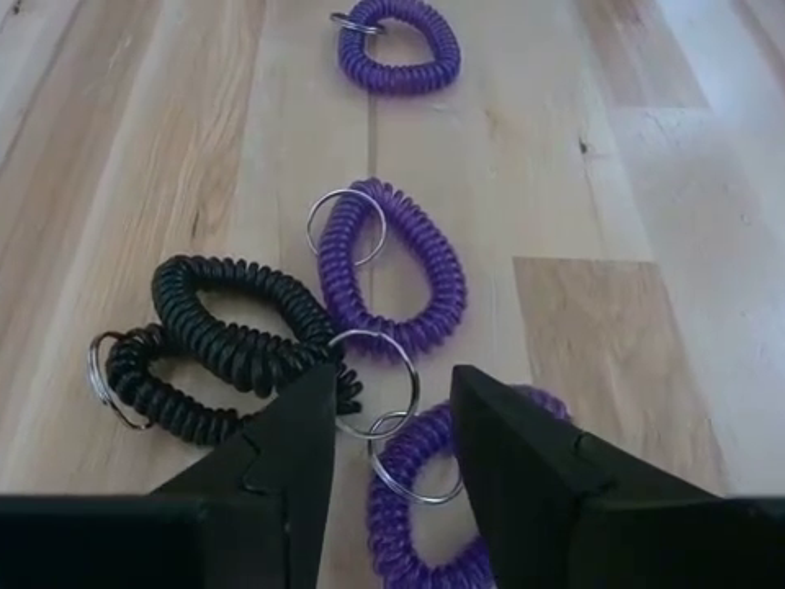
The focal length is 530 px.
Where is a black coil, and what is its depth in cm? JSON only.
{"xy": [249, 357], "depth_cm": 12.1}
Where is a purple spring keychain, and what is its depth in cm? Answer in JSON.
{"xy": [401, 80], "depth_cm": 19.3}
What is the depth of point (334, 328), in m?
0.139
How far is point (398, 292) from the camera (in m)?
0.152
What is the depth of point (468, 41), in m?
0.218
